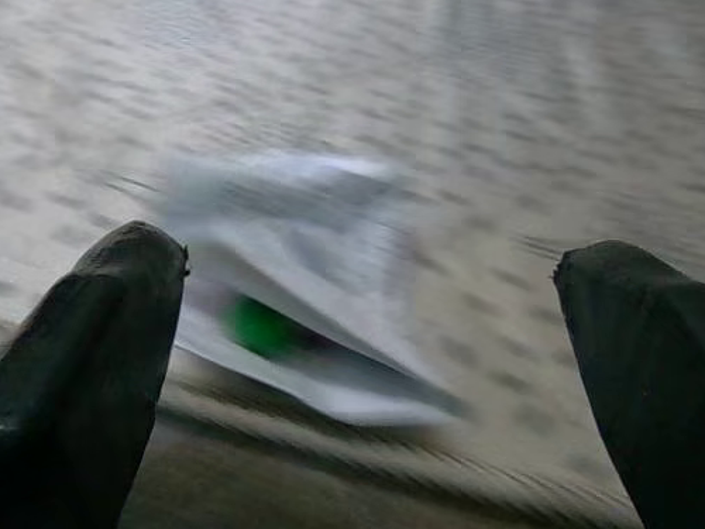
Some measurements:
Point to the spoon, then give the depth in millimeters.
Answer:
I don't see the spoon anywhere in the frame.
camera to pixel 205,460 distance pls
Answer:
Pixel 205,460 has a depth from the camera of 152 millimetres.
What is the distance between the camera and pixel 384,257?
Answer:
The photo places pixel 384,257 at a depth of 200 millimetres.
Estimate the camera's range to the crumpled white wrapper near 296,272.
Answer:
In camera coordinates, the crumpled white wrapper near 296,272 has a depth of 183 millimetres.
